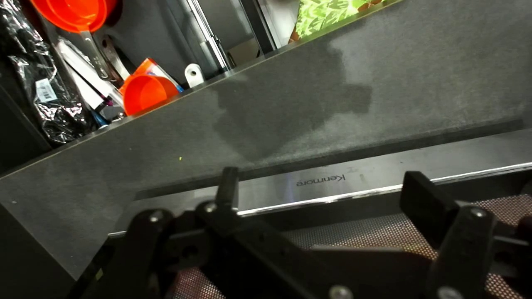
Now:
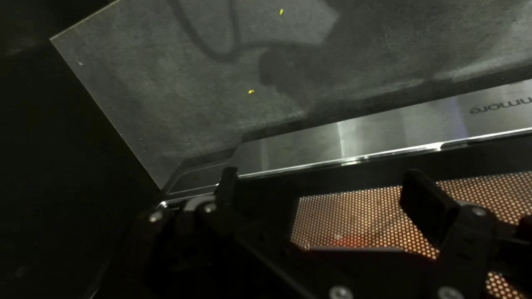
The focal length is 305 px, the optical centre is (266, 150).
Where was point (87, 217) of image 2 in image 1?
out of view
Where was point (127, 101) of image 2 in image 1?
[58, 227]
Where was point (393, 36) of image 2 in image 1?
[259, 169]
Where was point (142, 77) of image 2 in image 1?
[72, 207]
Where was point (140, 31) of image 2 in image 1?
[71, 175]
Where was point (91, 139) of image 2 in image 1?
[23, 266]
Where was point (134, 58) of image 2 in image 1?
[65, 194]
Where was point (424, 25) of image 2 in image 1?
[276, 162]
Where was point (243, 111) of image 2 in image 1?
hidden
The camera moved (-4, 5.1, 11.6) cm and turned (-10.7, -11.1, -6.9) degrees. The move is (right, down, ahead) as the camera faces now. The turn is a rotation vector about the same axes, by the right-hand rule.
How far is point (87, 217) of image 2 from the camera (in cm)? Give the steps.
Same point in image 1: out of view, so can't triangulate
Depth ≈ 35.4 cm
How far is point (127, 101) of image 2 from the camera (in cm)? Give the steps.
Same point in image 1: (58, 227)
Lens distortion: small
Without the rotation = (58, 227) rotated by (10.7, 11.1, 6.9) degrees = (135, 145)
Disparity in y = 145 − 101 = 44 px
Pixels from centre = 145 − 150 = -5 px
Depth = (focal length × move down − pixels from centre × move ahead) ÷ disparity = (305 × 5.1 − (-5) × 11.6) ÷ 44 = (1555.5 − (-58)) ÷ 44 = 1613.5 ÷ 44 = 36.7 cm
